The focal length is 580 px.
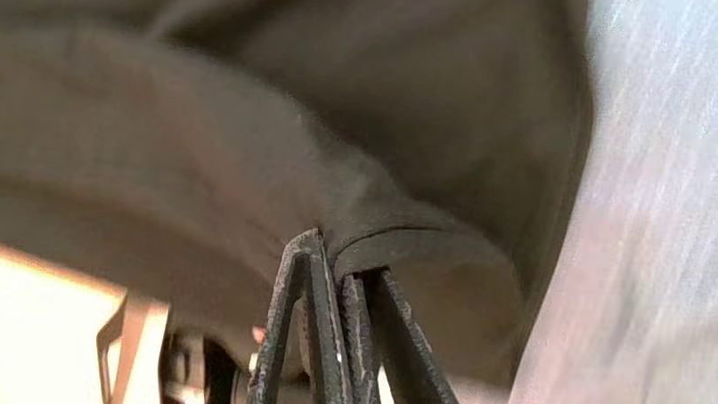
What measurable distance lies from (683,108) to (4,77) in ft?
0.823

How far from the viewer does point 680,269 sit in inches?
8.65

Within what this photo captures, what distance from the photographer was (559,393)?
0.255m

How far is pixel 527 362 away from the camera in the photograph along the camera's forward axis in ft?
0.833

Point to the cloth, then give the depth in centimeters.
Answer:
(114, 157), 22.2 centimeters

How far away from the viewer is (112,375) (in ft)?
2.668

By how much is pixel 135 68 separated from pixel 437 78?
107 millimetres

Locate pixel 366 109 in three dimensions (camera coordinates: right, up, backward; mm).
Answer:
(2, 33, -212)

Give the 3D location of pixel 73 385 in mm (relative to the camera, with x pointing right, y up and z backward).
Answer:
(-652, -419, -1214)

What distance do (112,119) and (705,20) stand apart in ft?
0.676

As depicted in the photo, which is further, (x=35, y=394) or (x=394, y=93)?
(x=35, y=394)

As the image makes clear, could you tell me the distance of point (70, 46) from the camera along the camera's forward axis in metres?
0.210

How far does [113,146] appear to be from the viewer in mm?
218

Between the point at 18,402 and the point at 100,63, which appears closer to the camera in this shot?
the point at 100,63

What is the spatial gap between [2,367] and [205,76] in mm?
1421

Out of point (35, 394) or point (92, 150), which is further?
point (35, 394)

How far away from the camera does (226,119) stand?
19.0cm

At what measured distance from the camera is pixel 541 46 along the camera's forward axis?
202 mm
